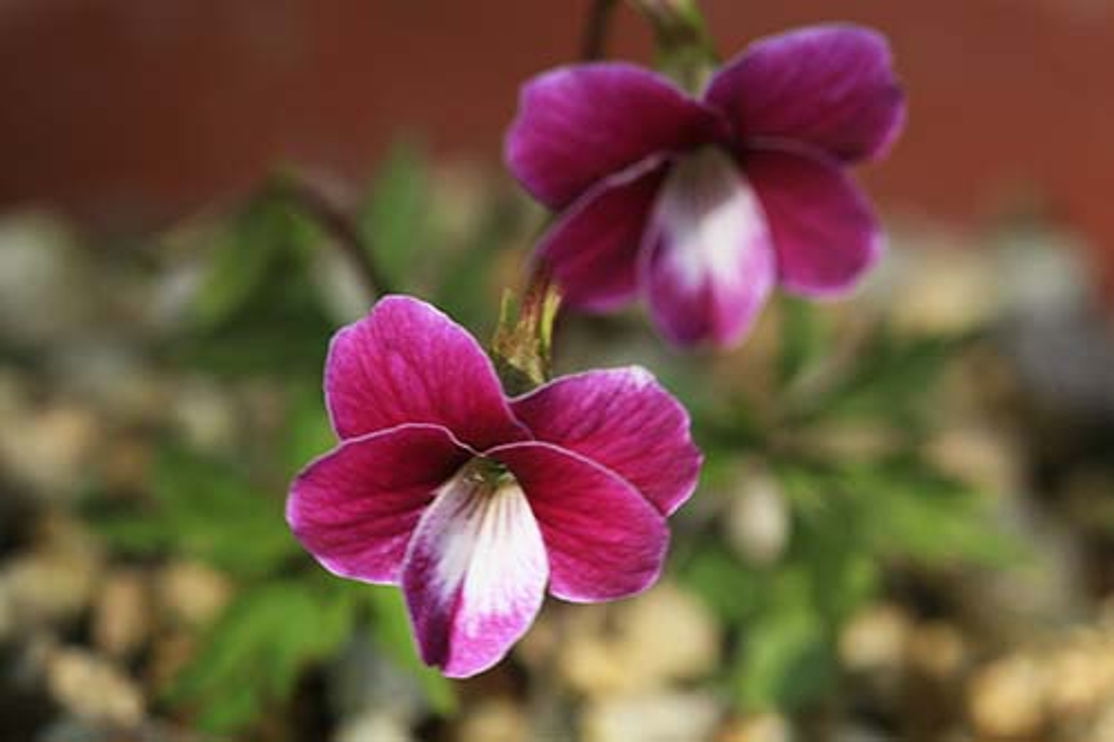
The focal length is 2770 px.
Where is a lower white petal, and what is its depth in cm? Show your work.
Pixel: (475, 571)
Opposite edges: (457, 676), (484, 462)
Apparent size = √((484 - 457)² + (676 - 462)²) = 216 px
Physical size ≈ 1.1 cm
Depth = focal length · physical size / apparent size = 2770 · 1.1 / 216 = 14.1 cm
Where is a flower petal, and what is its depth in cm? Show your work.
Pixel: (598, 128)
Opposite edges: (506, 152), (696, 101)
Apparent size = √((696 - 506)² + (152 - 101)²) = 197 px
Physical size ≈ 1.1 cm
Depth = focal length · physical size / apparent size = 2770 · 1.1 / 197 = 15.5 cm
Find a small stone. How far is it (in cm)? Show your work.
Pixel: (636, 642)
Opposite edges: (558, 660), (718, 625)
Apparent size = √((718 - 558)² + (660 - 625)²) = 164 px
Physical size ≈ 1.2 cm
Depth = focal length · physical size / apparent size = 2770 · 1.2 / 164 = 20.3 cm
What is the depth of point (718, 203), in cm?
16.1
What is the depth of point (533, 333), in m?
0.143
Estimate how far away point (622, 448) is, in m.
0.137
